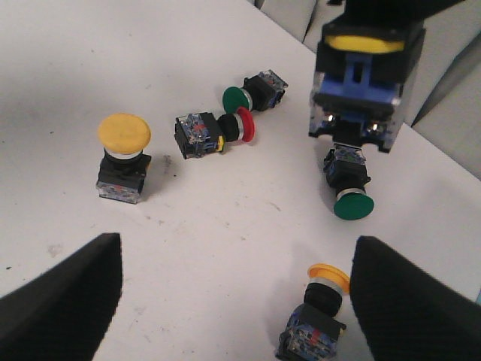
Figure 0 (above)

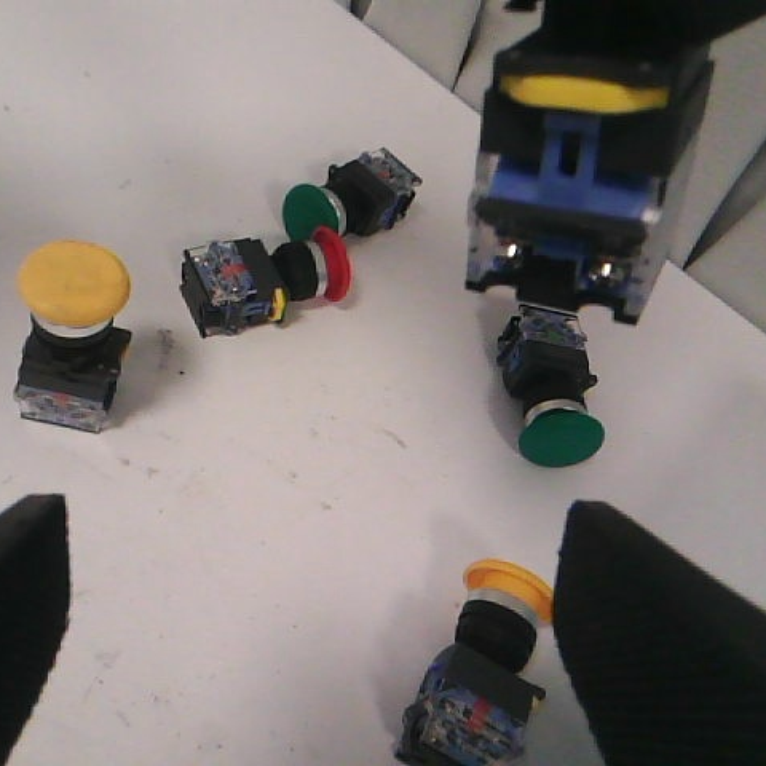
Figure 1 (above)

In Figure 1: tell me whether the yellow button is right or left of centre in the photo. left
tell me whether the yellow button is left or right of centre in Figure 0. left
